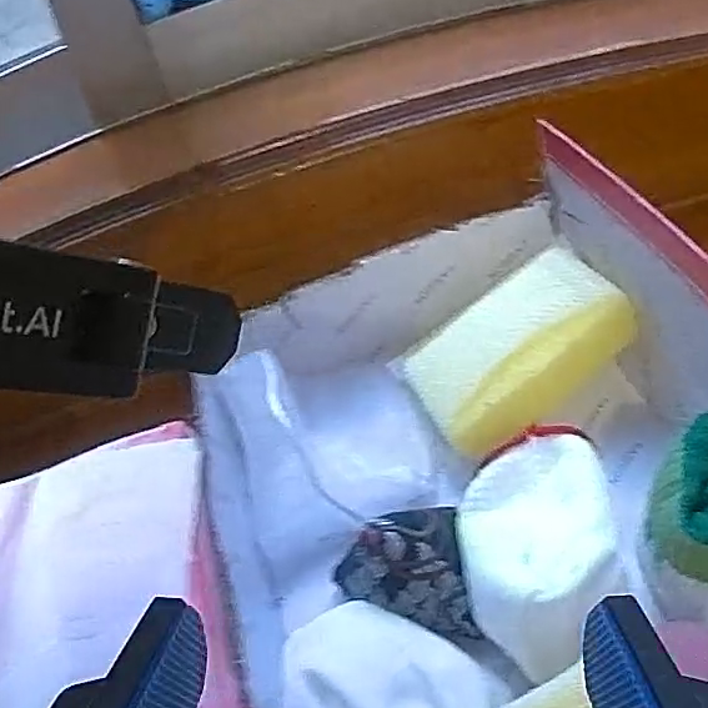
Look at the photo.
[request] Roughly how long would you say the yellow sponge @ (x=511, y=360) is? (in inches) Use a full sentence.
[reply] A ruler laid along the yellow sponge @ (x=511, y=360) would read about 3.3 in.
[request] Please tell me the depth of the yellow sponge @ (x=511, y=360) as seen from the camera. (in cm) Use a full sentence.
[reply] The yellow sponge @ (x=511, y=360) has a depth from the camera of 28.2 cm.
